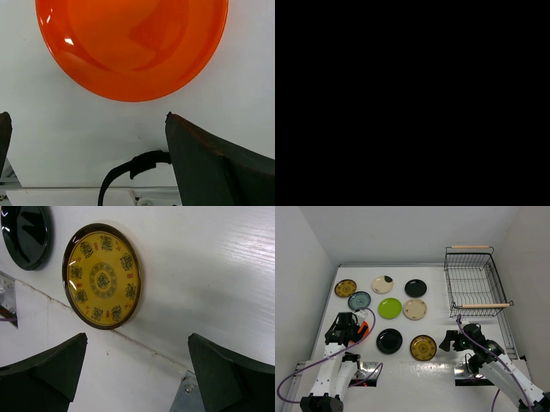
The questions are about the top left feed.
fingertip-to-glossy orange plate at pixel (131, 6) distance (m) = 0.105
